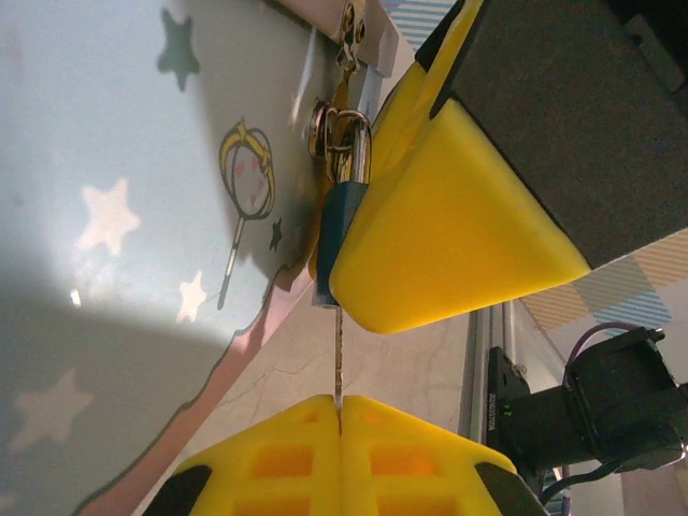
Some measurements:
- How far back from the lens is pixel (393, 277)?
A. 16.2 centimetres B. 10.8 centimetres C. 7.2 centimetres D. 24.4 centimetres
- C. 7.2 centimetres
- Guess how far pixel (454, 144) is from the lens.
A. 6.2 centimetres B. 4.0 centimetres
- A. 6.2 centimetres
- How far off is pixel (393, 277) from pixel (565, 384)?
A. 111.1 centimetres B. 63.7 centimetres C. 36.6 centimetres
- C. 36.6 centimetres
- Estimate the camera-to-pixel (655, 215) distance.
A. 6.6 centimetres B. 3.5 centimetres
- A. 6.6 centimetres
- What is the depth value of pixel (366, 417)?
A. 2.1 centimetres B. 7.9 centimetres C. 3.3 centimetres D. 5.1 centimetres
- B. 7.9 centimetres
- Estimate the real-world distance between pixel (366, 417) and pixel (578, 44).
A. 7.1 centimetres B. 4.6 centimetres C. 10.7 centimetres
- A. 7.1 centimetres
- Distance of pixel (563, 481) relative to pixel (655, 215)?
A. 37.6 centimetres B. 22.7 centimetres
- A. 37.6 centimetres
